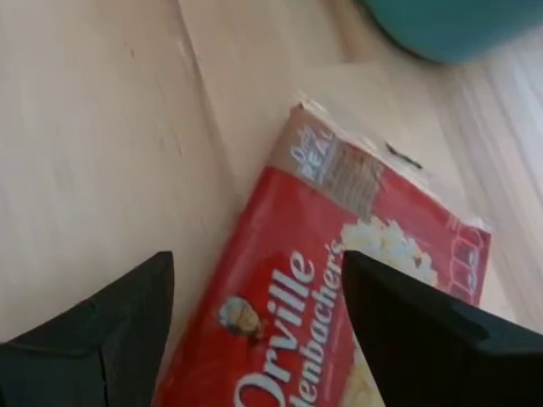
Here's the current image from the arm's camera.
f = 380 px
Sideways and up-down adjustment to point the claw at the popcorn bag at (267, 354)? Right by 0.001 m; down by 0.023 m.
